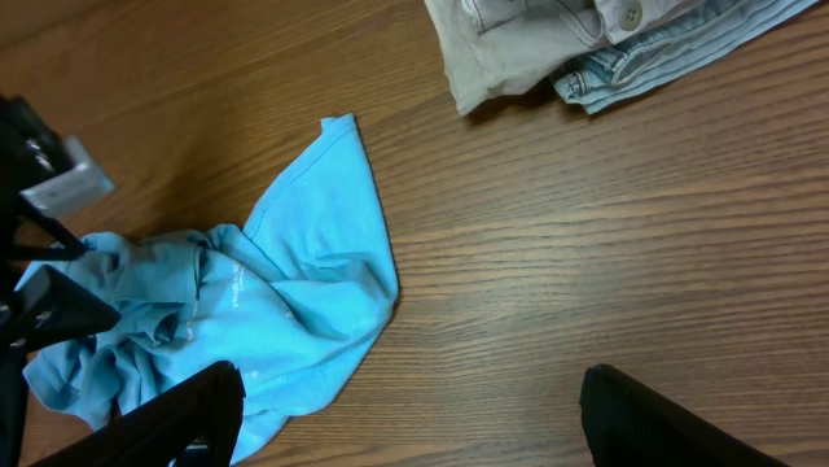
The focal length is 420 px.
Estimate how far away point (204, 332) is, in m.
0.373
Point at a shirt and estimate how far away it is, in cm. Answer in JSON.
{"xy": [271, 311], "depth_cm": 34.3}
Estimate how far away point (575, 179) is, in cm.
31.5
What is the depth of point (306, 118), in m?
0.407
